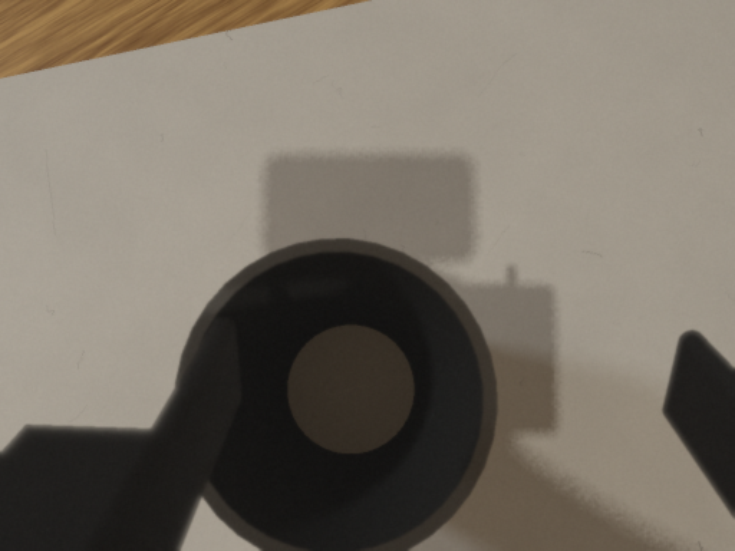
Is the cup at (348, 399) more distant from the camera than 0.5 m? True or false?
False

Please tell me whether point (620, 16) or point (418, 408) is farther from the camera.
Point (620, 16)

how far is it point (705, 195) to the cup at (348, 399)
0.144 m

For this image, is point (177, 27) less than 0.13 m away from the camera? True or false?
False

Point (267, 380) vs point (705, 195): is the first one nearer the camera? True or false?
True

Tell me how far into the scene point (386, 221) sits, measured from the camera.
0.218 m

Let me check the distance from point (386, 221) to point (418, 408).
0.066 m

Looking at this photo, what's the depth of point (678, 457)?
0.204 m

